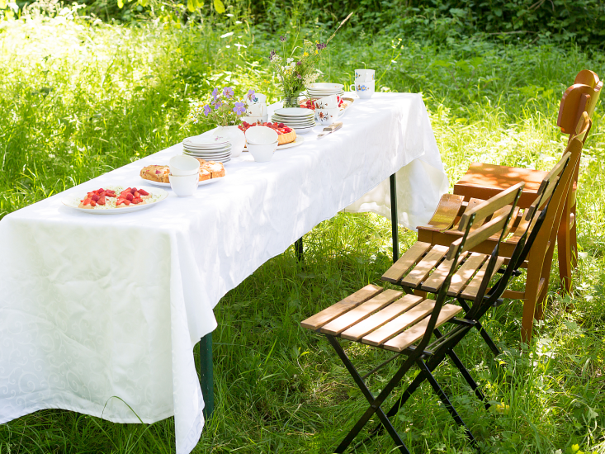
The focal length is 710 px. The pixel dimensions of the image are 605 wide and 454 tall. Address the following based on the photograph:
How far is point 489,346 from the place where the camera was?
2995 mm

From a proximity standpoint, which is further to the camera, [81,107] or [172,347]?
[81,107]

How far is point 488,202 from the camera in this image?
6.75 feet

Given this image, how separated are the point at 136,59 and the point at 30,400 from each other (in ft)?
16.7

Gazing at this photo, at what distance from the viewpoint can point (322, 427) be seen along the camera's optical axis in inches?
111

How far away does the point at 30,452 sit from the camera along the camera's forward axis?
2.53 metres

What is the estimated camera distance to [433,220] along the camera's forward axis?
343 cm

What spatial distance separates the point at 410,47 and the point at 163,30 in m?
3.05

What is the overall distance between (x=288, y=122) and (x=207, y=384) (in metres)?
1.37

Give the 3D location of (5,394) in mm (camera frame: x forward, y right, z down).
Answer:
(2287, -975, 551)

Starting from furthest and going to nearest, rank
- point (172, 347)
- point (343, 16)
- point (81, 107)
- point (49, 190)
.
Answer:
point (343, 16), point (81, 107), point (49, 190), point (172, 347)

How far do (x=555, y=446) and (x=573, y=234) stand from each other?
4.90 ft

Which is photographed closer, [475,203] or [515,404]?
[515,404]

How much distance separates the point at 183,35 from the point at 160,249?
575 centimetres

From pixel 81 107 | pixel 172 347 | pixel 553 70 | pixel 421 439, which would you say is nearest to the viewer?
pixel 172 347

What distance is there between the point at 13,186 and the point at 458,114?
395 centimetres

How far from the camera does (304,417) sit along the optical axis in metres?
2.87

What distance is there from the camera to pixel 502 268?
3.40m

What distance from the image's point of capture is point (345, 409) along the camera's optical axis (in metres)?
2.85

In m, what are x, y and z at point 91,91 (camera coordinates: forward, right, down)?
(6.23, -1.88, -1.21)

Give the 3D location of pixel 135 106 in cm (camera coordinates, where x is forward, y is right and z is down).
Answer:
(587, -139, -101)

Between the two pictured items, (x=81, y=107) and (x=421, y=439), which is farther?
(x=81, y=107)

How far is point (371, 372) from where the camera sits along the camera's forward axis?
2.51 m
